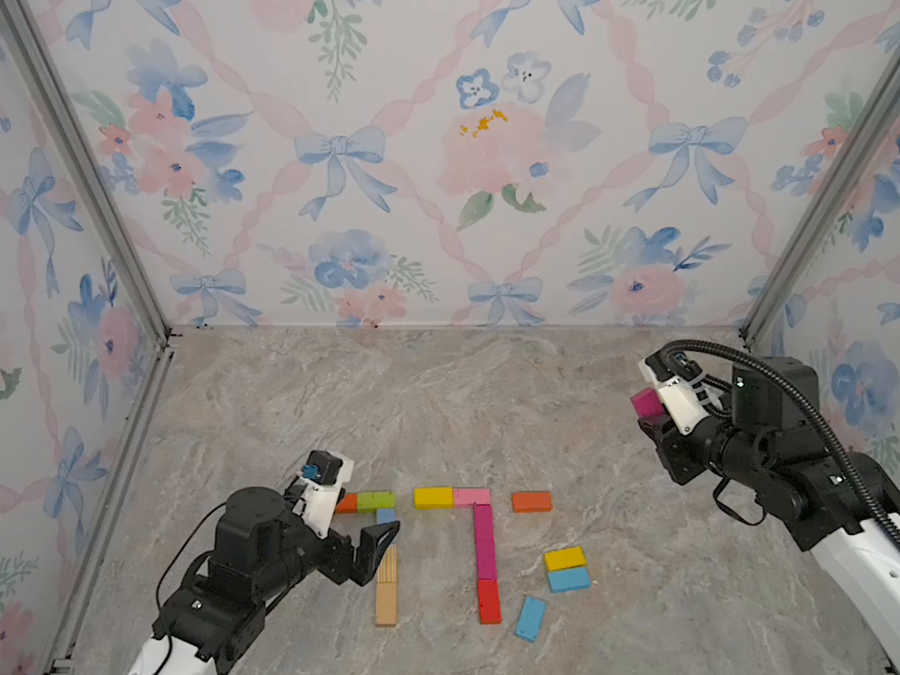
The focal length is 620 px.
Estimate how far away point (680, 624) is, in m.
0.880
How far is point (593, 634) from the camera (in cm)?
86.8
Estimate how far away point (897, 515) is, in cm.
48.2
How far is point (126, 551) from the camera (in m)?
0.949
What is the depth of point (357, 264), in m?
1.157
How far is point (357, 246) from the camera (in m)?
1.129
